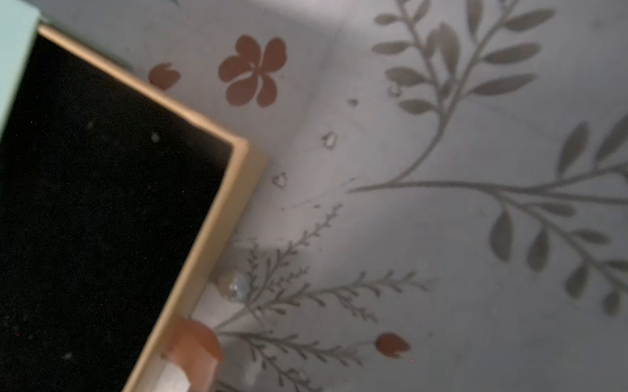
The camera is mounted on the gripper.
The distance from the camera to the surface at x=114, y=29 is 9 centimetres.
The 3D distance between the surface at x=479, y=349 and the surface at x=114, y=29 comes to 12 centimetres.
The range from the camera to the surface at x=575, y=174 is 9 centimetres.
The vector from the surface at x=150, y=72 to the surface at x=253, y=287 has a length of 6 centimetres.
Seen from the camera, the surface at x=518, y=212 lies at a depth of 9 centimetres.
